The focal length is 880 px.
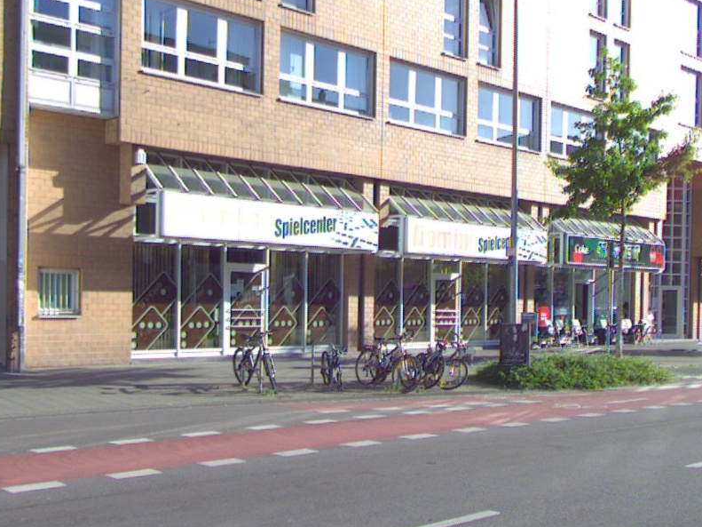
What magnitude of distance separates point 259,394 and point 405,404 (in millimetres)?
2642

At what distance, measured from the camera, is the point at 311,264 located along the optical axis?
2582 centimetres

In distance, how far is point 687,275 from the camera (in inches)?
1502

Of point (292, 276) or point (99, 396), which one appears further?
point (292, 276)

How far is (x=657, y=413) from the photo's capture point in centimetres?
1332

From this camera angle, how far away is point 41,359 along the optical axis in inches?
710

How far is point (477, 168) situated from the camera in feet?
88.9

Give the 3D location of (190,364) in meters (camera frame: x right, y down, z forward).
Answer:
(-3.56, 2.15, 19.25)

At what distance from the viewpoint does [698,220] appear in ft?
126

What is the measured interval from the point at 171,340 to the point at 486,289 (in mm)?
11734

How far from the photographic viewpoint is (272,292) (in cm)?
2275

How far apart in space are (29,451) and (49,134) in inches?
421

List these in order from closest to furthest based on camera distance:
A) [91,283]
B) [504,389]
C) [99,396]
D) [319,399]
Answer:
[99,396]
[319,399]
[504,389]
[91,283]

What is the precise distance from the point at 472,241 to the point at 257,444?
17.2 metres

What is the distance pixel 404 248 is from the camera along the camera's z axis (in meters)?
24.2

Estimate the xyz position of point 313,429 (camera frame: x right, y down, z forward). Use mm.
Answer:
(-472, 1995, 10894)

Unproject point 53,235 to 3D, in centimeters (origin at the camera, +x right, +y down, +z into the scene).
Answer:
(-629, -57, 1829)

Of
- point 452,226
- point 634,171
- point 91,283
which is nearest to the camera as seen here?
point 91,283

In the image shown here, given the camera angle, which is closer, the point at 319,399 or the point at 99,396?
the point at 99,396

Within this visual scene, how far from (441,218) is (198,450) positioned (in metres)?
16.7

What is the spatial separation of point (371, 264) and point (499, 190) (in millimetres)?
5546

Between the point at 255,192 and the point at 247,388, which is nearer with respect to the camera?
the point at 247,388

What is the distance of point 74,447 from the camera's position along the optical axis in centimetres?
931
